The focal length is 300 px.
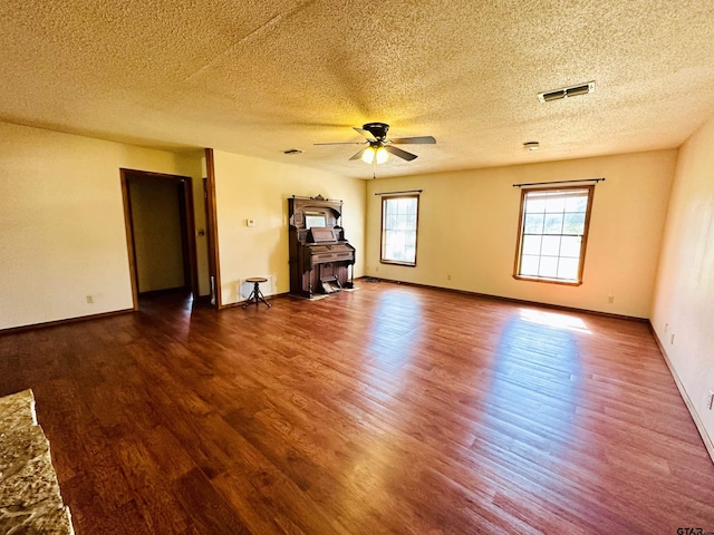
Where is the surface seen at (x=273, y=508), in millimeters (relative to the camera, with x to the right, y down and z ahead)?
(-400, 1164, 1447)

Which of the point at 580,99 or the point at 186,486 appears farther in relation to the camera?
the point at 580,99

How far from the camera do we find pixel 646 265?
419cm

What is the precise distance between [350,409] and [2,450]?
1754 millimetres

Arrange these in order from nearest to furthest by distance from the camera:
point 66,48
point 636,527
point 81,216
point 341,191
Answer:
1. point 636,527
2. point 66,48
3. point 81,216
4. point 341,191

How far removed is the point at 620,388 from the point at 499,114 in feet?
8.61

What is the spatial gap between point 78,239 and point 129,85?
8.81 feet

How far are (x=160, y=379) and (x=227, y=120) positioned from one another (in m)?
2.55

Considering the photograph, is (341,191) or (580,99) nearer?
(580,99)

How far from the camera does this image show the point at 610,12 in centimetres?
145

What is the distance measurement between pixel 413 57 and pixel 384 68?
216 mm

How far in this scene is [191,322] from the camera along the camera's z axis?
4.10m

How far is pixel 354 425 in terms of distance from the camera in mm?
2055

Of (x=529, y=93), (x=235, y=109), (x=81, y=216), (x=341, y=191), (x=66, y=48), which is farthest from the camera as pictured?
(x=341, y=191)

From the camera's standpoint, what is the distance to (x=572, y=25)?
5.10ft

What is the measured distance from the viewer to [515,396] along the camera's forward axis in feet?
7.88

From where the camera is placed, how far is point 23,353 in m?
3.05

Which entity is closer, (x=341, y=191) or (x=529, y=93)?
(x=529, y=93)

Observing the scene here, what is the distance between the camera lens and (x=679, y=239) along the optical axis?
3.21 metres

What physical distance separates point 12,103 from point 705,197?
20.3 ft

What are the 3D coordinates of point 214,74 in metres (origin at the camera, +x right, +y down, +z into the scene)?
(-1.01, -1.37, 2.12)

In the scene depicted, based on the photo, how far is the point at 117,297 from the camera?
4.34 meters

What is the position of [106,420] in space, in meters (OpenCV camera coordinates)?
(-1.72, 1.06, 2.07)
